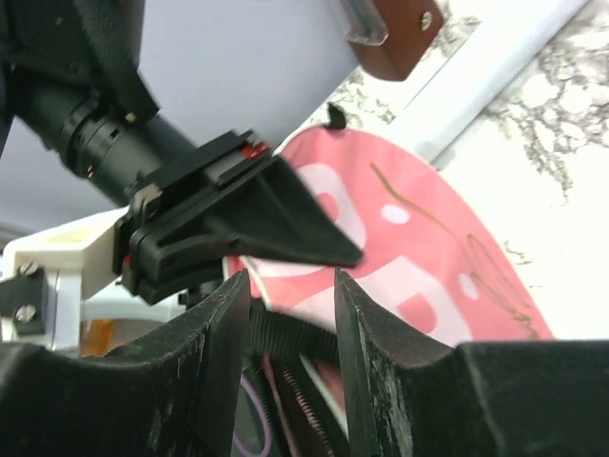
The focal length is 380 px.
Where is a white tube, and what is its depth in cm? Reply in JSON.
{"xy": [517, 29], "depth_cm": 37.6}
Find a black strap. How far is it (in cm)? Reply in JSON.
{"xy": [100, 16], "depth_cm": 15.2}
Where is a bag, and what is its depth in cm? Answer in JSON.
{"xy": [434, 267], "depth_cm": 23.7}
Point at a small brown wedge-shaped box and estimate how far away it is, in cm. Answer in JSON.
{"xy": [413, 21], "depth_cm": 47.5}
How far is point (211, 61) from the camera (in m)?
0.550
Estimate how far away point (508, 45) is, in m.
0.380
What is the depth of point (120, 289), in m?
0.377
